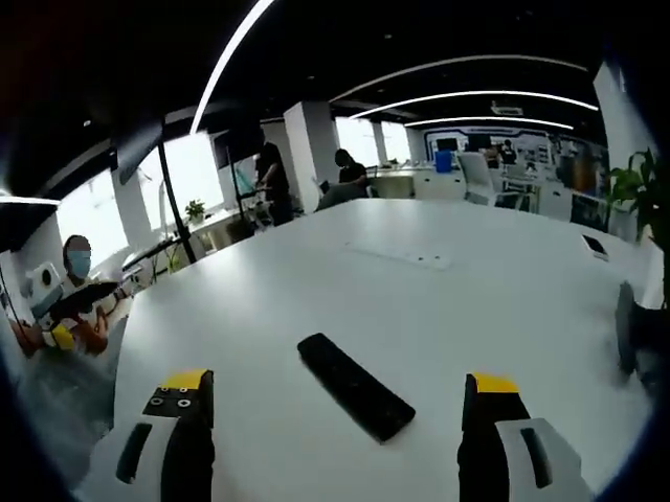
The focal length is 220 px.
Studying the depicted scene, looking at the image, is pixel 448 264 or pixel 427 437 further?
pixel 448 264

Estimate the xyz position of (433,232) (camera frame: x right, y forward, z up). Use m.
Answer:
(0.254, 0.532, 0.094)

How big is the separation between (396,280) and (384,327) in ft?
0.377

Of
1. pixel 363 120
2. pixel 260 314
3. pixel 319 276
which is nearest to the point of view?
pixel 260 314

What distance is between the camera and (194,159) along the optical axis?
3100 mm

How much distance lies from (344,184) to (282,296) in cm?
254.1

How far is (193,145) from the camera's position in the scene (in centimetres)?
298.9

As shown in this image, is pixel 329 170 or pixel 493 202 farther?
pixel 329 170

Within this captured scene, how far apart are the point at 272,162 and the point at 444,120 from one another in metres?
5.387

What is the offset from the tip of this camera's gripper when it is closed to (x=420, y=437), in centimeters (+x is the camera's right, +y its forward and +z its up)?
(5.7, 0.4, -8.3)

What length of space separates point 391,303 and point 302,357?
0.477ft

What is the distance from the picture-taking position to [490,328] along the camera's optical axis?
215mm

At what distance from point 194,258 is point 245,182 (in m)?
1.116

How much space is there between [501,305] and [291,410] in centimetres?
29.4

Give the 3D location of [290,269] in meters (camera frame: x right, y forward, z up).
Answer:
(-0.102, 0.484, -0.002)

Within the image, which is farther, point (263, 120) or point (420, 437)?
point (263, 120)

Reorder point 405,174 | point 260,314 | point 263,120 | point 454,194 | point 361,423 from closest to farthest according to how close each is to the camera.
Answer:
point 361,423 < point 260,314 < point 454,194 < point 405,174 < point 263,120

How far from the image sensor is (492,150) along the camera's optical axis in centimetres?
329.4

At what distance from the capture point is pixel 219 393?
20.1 centimetres

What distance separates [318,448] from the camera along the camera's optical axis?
141 millimetres

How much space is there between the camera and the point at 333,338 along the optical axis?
26.8cm

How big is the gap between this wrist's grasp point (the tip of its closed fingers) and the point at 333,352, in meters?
0.108

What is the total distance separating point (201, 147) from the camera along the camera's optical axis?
10.214 ft

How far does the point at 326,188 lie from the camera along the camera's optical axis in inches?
130.14

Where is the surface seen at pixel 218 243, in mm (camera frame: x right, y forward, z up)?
(-1412, 2361, 305)

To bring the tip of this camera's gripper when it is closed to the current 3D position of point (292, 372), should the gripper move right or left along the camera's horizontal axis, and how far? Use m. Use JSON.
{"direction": "left", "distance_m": 0.060}

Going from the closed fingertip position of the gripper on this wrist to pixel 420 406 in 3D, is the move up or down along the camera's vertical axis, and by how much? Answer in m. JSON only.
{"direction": "down", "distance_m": 0.069}
